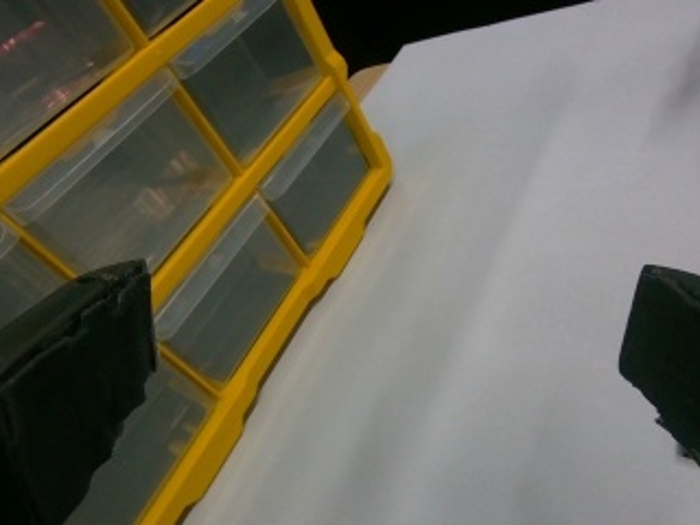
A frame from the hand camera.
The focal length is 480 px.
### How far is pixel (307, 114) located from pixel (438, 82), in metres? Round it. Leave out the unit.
0.25

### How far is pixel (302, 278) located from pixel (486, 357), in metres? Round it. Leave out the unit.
0.15

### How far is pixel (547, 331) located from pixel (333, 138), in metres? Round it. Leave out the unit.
0.22

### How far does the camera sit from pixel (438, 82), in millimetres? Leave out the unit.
549

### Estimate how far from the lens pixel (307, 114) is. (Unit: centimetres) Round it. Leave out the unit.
36

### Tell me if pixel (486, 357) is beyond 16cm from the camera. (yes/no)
yes

